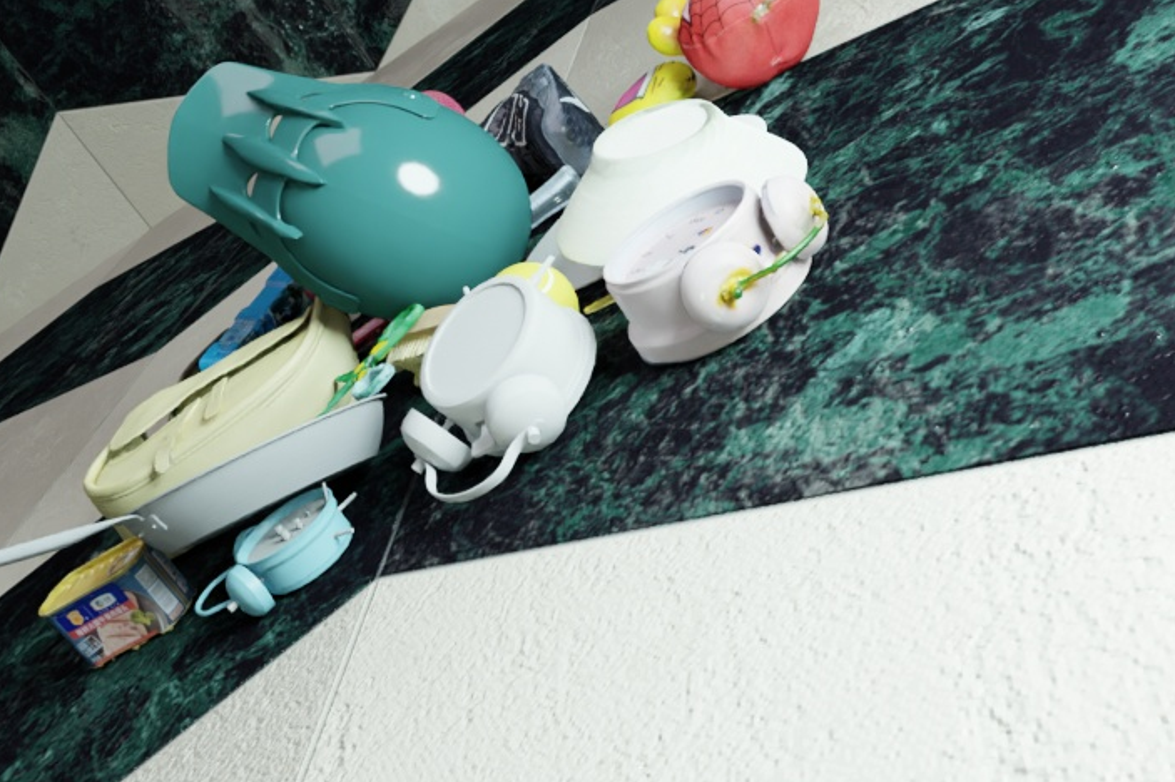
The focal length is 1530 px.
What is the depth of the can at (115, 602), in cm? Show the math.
Edge pixels: (63, 636), (175, 567)
Real span ~ 9.3 cm
Span in pixels = sqrt((175 - 63)**2 + (636 - 567)**2) = 132 px
Depth = focal length * real span / span in pixels = 1530 * 9.3 / 132 = 107.8 cm
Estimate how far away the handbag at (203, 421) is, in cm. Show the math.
Edge pixels: (83, 489), (350, 340)
Real span ~ 24.3 cm
Span in pixels = sqrt((350 - 83)**2 + (489 - 340)**2) = 306 px
Depth = focal length * real span / span in pixels = 1530 * 24.3 / 306 = 121.5 cm
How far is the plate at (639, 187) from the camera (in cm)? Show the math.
Edge pixels: (529, 257), (765, 119)
Real span ~ 21.2 cm
Span in pixels = sqrt((765 - 529)**2 + (257 - 119)**2) = 273 px
Depth = focal length * real span / span in pixels = 1530 * 21.2 / 273 = 118.8 cm
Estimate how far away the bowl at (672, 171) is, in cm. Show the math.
Edge pixels: (557, 265), (798, 148)
Real span ~ 18.2 cm
Span in pixels = sqrt((798 - 557)**2 + (265 - 148)**2) = 268 px
Depth = focal length * real span / span in pixels = 1530 * 18.2 / 268 = 103.9 cm
